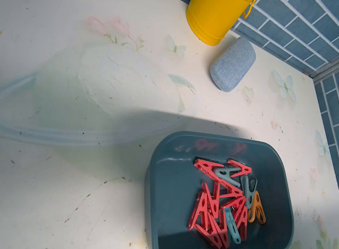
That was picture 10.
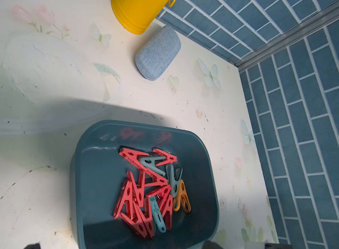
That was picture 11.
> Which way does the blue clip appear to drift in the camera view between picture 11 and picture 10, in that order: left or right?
Right
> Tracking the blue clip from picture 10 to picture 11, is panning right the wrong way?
Yes
